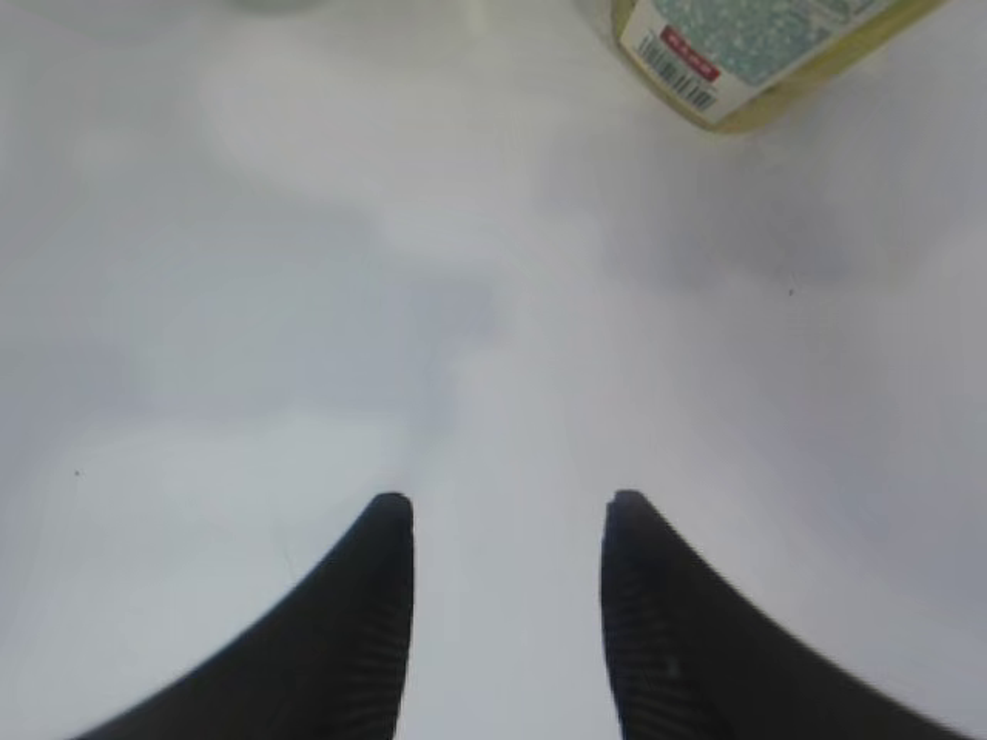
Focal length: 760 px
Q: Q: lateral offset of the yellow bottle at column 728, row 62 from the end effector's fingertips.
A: Right by 53 mm.
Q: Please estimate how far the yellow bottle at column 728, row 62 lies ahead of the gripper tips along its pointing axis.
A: 94 mm.
